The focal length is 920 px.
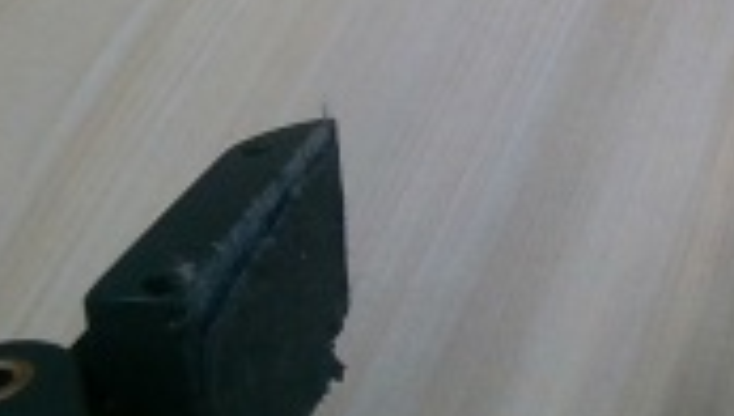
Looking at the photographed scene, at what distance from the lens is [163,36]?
0.670 ft

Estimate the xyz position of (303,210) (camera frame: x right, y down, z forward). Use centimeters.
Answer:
(-0.6, 0.0, 9.1)

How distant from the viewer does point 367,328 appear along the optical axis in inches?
6.49

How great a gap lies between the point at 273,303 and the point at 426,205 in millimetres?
90

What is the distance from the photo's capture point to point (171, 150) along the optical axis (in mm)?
190

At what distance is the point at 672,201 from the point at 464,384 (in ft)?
0.161

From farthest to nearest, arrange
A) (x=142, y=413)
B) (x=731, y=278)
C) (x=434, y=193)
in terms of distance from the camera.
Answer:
1. (x=434, y=193)
2. (x=731, y=278)
3. (x=142, y=413)

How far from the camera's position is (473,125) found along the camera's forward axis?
7.00 inches

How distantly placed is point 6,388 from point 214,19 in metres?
0.139

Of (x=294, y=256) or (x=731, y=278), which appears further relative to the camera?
(x=731, y=278)

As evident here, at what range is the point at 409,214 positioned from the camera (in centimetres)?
17.3

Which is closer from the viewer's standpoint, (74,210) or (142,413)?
(142,413)

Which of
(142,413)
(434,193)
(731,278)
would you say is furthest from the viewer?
(434,193)

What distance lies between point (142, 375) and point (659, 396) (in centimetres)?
9.9

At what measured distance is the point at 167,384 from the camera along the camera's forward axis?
0.073 meters

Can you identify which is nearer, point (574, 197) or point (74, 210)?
point (574, 197)

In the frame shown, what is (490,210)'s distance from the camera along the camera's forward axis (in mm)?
169

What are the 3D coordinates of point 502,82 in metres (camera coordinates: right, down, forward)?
(0.027, -0.025, 0.181)

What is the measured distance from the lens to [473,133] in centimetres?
17.7

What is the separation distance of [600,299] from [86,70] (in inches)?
4.57

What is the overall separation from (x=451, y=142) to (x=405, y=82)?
17 mm

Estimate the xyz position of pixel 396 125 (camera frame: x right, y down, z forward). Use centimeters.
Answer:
(0.6, -1.6, 18.2)

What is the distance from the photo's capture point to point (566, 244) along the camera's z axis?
163 mm
